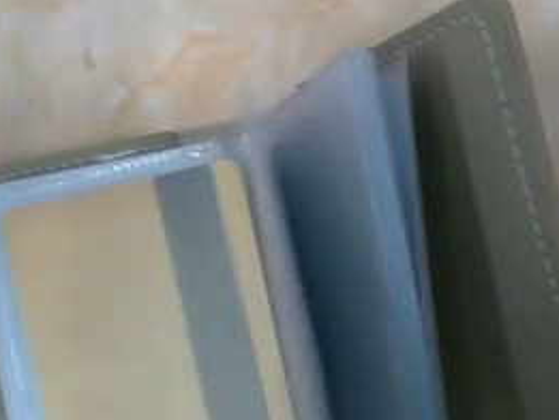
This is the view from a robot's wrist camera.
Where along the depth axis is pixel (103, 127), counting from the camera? The depth is 22.5 centimetres.
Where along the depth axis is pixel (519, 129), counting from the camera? The depth is 14.6 centimetres.
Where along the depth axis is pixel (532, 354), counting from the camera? The depth is 14.3 centimetres.
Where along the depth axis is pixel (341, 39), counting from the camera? The depth is 20.4 centimetres.
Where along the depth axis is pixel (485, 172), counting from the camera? The depth is 14.8 centimetres.
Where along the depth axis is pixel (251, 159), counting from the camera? The depth is 20.6 centimetres.
